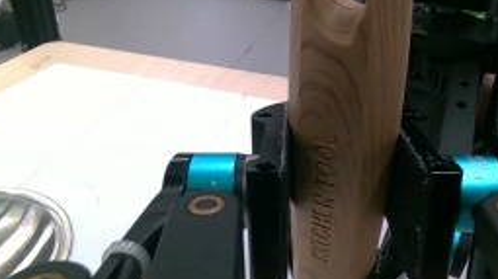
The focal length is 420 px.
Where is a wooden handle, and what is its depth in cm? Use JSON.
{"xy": [350, 36], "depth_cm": 8.2}
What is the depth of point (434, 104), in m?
0.17
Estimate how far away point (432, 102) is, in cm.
17.5
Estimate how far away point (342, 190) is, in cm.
9.3
